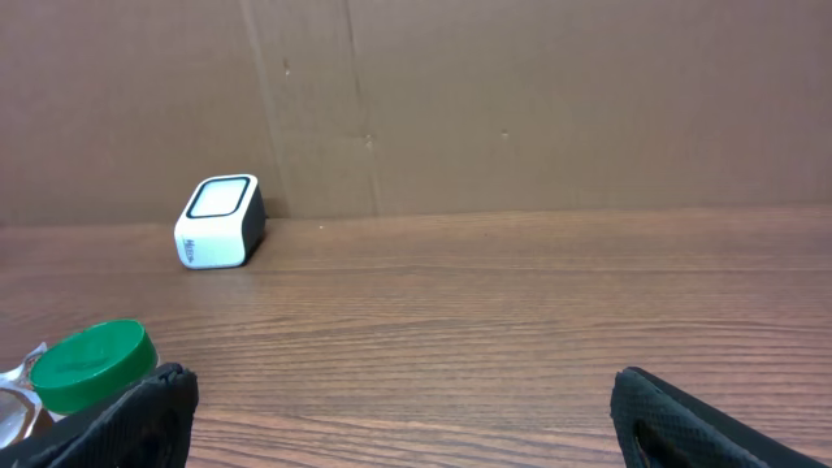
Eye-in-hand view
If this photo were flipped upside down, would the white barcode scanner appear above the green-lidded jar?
no
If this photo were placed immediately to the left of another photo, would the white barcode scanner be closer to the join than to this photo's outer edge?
no
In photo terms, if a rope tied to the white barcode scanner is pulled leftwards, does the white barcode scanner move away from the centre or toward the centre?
away from the centre
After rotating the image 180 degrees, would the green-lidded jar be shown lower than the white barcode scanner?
no
